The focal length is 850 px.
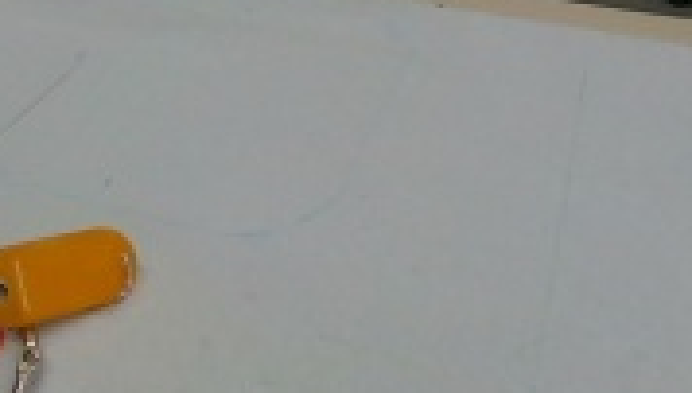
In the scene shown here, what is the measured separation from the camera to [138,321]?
0.23 meters

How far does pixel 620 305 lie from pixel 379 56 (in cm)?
16.4

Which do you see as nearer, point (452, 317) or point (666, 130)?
point (452, 317)

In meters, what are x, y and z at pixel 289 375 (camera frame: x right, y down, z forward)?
(-0.015, 0.046, 0.218)

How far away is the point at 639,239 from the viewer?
0.28 meters

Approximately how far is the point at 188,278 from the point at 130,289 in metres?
0.02

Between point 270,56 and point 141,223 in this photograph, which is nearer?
point 141,223

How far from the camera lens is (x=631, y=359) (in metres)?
0.23

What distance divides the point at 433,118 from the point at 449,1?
12.9 centimetres

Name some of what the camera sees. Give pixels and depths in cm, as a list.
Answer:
- orange tag (56, 274): 21.9 cm

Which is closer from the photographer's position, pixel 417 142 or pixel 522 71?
pixel 417 142

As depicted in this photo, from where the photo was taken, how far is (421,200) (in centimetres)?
28.5

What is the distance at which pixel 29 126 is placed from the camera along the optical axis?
12.12 inches

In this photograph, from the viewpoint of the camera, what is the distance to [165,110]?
0.32 m

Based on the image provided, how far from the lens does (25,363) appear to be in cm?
20.4

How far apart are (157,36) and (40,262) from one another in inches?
7.18

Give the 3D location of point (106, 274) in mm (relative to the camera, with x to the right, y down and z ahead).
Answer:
(-67, 22, 228)

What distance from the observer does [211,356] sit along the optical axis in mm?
221
